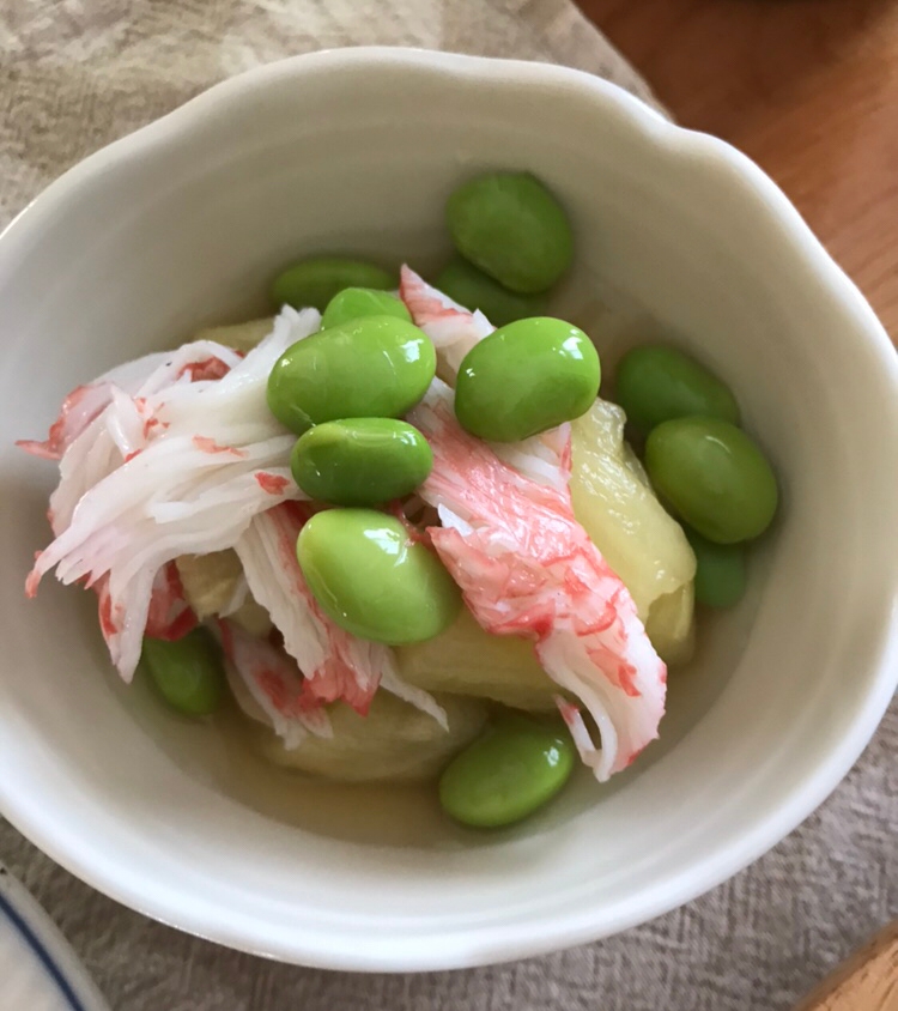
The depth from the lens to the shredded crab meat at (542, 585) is 0.13 m.
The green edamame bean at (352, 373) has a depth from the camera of 0.13 m.
